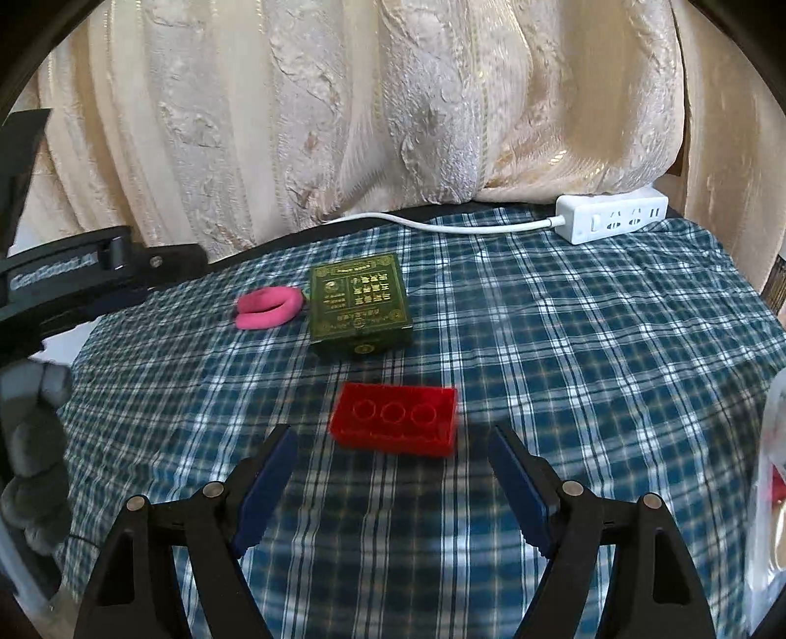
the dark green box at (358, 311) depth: 7.5 in.
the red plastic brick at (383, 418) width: 1.4 in.
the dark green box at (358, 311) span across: 2.5 in.
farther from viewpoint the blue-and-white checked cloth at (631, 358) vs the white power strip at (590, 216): The white power strip.
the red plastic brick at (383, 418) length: 2.6 in.
